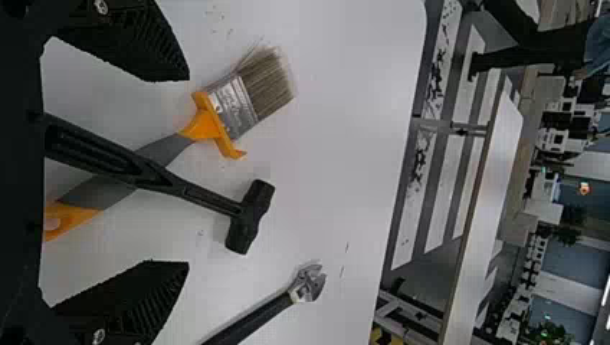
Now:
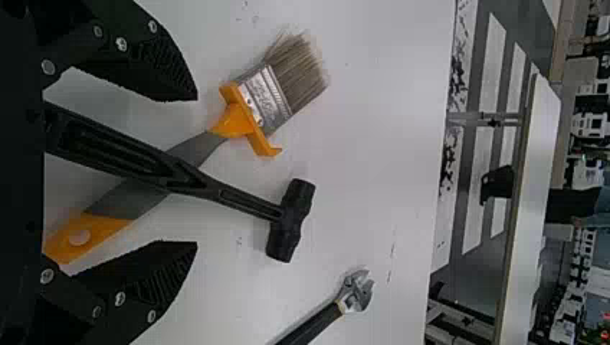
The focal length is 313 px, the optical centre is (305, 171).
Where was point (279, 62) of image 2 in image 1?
[248, 74]
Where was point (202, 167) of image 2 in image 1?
[169, 166]
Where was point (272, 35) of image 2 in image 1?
[245, 47]
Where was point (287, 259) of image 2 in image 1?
[243, 251]
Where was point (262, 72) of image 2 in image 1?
[232, 83]
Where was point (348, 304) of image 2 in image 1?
[300, 294]
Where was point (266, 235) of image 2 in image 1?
[226, 228]
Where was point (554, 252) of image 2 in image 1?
[509, 256]
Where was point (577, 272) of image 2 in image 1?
[528, 275]
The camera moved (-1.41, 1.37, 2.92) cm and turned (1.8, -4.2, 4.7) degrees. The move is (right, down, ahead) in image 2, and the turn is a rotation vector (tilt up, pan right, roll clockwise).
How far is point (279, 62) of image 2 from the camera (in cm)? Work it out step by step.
Match in image 1: (248, 74)
Lens distortion: small
Corrected for the turn = (248, 74) rotated by (-1.8, 4.2, -4.7) degrees = (265, 90)
Disparity in y = 90 - 62 = 28 px
Pixels from centre = 90 - 171 = -81 px
Depth = (focal length · move down - pixels from centre · move ahead) / disparity = (313 · 1.37 - (-81) · 2.92) / 28 = (428.81 - (-236.52)) / 28 = 665.33 / 28 = 23.8 cm
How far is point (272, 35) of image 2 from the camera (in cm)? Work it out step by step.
Match in image 1: (245, 47)
Lens distortion: small
Corrected for the turn = (245, 47) rotated by (-1.8, 4.2, -4.7) degrees = (260, 64)
Disparity in y = 64 - 35 = 29 px
Pixels from centre = 64 - 171 = -107 px
Depth = (focal length · move down - pixels from centre · move ahead) / disparity = (313 · 1.37 - (-107) · 2.92) / 29 = (428.81 - (-312.44)) / 29 = 741.25 / 29 = 25.6 cm
